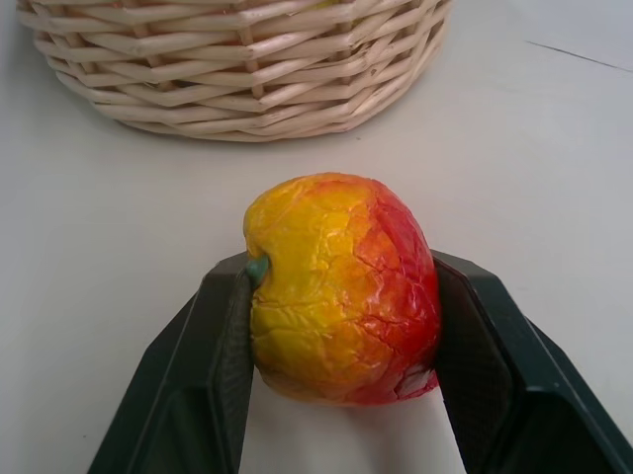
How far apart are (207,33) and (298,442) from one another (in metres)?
0.119

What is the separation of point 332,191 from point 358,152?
0.268ft

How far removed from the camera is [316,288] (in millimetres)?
71

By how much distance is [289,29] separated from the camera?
0.119 m

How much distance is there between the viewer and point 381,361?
70mm

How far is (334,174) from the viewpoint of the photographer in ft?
0.296

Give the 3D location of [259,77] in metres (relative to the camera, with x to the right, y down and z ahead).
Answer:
(-0.017, -0.053, 0.130)

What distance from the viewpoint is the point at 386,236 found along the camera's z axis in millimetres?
76

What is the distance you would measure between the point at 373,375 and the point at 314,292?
0.019 meters

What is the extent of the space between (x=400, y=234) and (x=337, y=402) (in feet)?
0.116

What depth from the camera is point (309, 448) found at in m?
0.091

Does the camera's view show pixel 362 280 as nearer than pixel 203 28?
Yes

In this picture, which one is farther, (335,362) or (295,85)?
(295,85)

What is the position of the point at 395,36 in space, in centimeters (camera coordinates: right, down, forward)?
(2.9, -7.0, 13.5)

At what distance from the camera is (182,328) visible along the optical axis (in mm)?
64

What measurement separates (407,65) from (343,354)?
0.121m

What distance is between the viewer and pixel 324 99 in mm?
139

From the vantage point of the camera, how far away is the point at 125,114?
0.152 metres

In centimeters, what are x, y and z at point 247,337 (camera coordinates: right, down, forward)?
(-1.2, 2.0, 7.7)

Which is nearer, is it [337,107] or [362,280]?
[362,280]

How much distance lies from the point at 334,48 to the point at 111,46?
7.2cm
